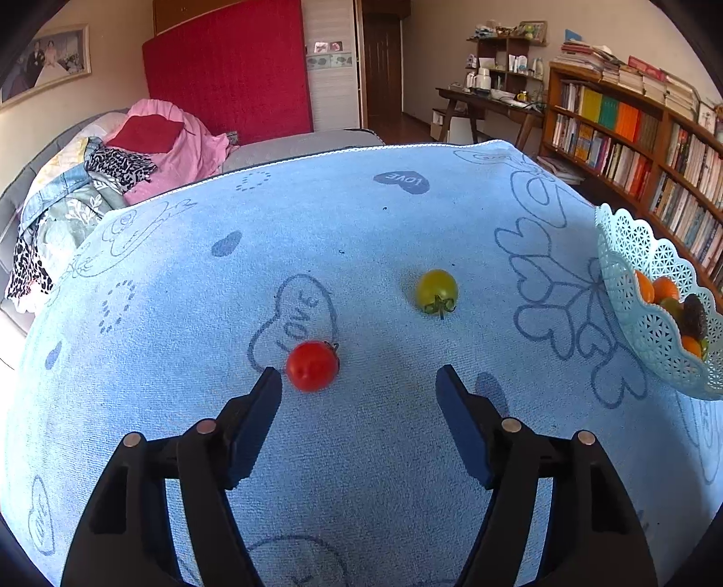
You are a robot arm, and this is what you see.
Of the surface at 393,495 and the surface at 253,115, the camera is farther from the surface at 253,115.
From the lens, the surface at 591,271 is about 19 cm away.
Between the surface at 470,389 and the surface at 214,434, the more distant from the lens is the surface at 470,389.
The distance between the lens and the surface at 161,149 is 106 cm.
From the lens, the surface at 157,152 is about 105 cm away.
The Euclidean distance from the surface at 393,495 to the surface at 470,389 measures 7 cm.
